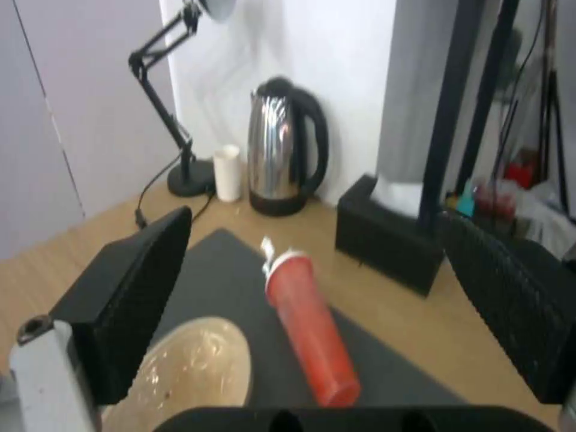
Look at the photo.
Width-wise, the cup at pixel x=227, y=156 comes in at 66 mm.
